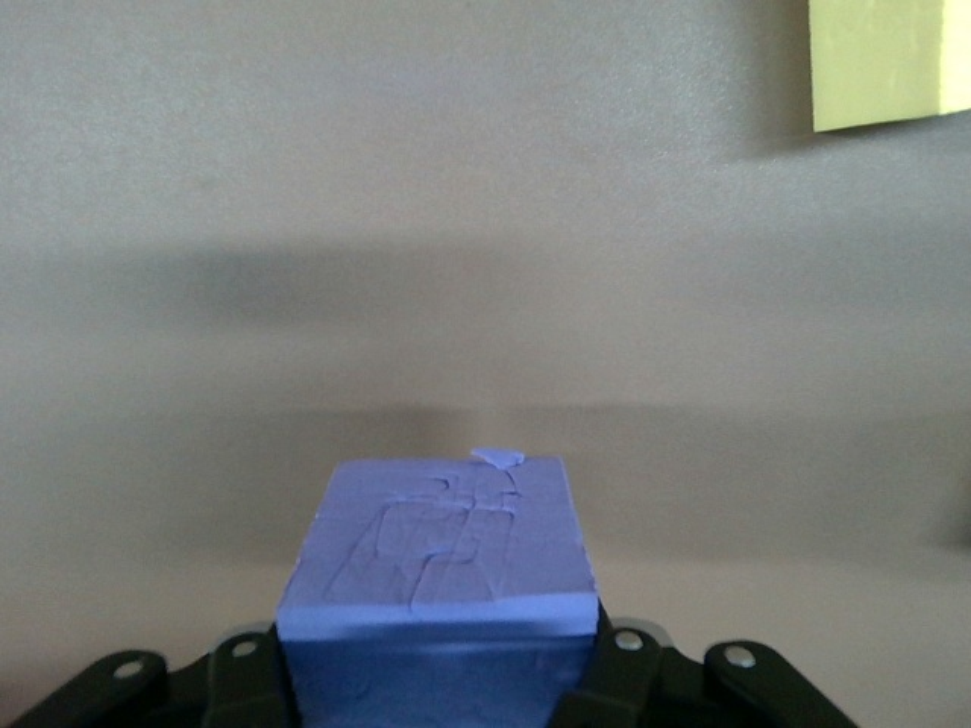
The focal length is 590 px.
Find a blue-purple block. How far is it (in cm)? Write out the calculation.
Position in the image: (440, 599)
Opposite edges: (285, 589), (595, 589)
Apparent size = 595 - 285 = 310 px
True size ≈ 6.2 cm
Depth = focal length · true size / apparent size = 590 · 6.2 / 310 = 11.8 cm
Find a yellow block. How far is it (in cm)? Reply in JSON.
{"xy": [891, 59], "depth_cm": 15.7}
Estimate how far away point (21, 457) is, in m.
0.253
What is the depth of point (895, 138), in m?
0.201
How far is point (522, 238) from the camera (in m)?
0.217
